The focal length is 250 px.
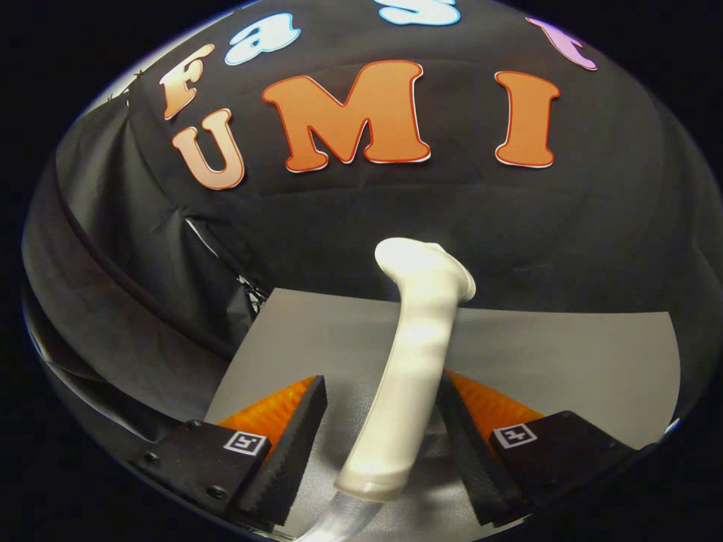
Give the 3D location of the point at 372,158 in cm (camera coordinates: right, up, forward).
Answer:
(2.3, 32.6, 56.2)

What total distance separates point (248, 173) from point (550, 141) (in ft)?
2.836

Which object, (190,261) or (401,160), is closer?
(401,160)

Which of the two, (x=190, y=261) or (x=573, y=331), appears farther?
(x=190, y=261)

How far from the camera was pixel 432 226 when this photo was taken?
692 mm

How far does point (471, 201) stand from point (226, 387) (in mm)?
687

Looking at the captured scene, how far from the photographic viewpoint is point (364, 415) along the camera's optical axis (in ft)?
0.527

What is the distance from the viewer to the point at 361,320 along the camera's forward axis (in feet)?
0.764

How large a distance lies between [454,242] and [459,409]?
2.251ft

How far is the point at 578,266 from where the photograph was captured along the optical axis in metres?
0.630

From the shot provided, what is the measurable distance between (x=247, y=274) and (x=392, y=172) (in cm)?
105.3

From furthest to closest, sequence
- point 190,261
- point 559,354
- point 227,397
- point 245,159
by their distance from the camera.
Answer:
point 190,261, point 245,159, point 227,397, point 559,354

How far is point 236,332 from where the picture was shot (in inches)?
51.89

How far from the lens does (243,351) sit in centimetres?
22.6

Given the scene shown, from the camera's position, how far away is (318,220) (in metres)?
0.771

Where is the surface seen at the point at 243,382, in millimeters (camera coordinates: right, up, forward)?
(-116, -121, 194)

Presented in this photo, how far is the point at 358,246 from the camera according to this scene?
0.825m

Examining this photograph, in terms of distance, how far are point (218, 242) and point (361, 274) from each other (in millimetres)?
809

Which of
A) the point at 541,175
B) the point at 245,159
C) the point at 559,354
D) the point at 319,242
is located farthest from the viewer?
the point at 319,242

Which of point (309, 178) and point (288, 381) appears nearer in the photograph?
point (288, 381)

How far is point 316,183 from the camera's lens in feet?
2.150

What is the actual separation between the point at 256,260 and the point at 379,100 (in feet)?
3.082

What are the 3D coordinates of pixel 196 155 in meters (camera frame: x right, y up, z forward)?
(-0.588, 0.468, 0.622)
